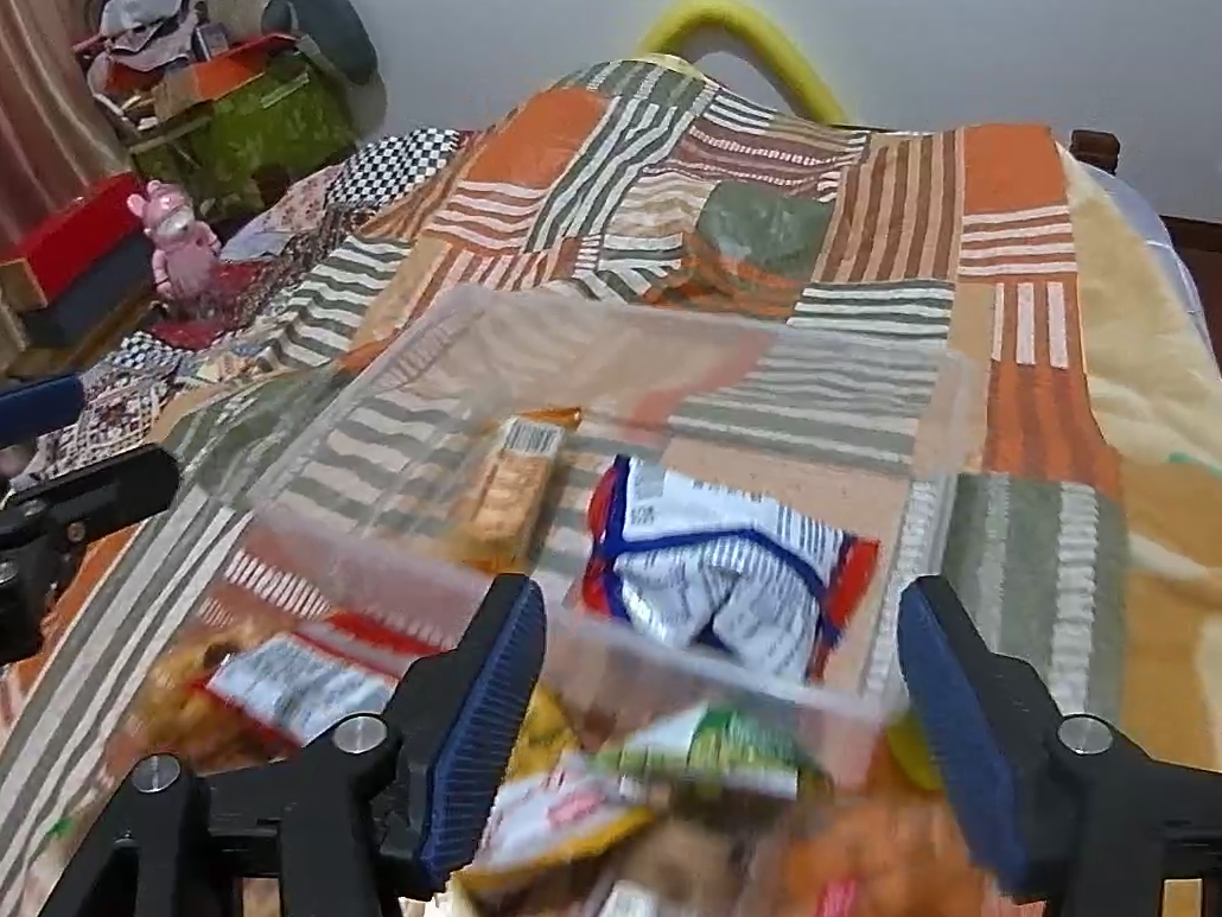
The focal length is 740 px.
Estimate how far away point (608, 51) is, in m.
1.514
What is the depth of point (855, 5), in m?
1.352
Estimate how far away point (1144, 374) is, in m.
0.455
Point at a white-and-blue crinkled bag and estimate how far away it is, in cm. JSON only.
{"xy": [726, 565], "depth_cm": 24.3}
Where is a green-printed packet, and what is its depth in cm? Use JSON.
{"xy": [726, 743], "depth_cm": 18.6}
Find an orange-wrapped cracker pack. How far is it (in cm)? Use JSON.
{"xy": [514, 485], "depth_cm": 31.5}
